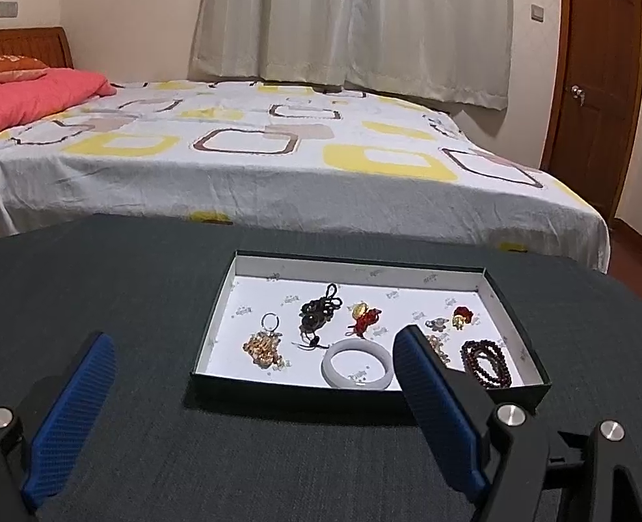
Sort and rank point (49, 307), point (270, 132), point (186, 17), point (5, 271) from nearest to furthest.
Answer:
point (49, 307) → point (5, 271) → point (270, 132) → point (186, 17)

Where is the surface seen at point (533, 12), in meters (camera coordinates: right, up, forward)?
(1.256, 1.311, 1.662)

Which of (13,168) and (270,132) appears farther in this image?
(270,132)

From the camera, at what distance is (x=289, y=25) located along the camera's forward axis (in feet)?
5.489

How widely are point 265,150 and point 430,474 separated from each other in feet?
2.202

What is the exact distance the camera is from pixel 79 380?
0.268 feet

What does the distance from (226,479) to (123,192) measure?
581mm

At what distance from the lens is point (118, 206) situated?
66.4 cm

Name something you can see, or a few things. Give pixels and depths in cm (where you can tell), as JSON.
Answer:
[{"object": "dark-red bead bracelet", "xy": [485, 362]}, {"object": "white bangle", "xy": [360, 364]}, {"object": "dark table", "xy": [218, 508], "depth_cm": 23.2}, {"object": "bed", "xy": [218, 155], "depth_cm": 71.8}, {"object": "red knot charm", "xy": [365, 319], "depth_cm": 43.3}]

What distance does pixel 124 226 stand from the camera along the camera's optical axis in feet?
1.947

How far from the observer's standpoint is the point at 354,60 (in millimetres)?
1807

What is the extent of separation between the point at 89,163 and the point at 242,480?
0.656 m

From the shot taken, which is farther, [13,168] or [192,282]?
[13,168]

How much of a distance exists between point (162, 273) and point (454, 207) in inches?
19.60

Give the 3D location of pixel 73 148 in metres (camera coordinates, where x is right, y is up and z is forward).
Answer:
(-0.525, 0.239, 0.710)

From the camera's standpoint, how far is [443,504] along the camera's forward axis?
0.824 feet

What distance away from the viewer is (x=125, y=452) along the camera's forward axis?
253 mm

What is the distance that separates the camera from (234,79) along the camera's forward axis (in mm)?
1845
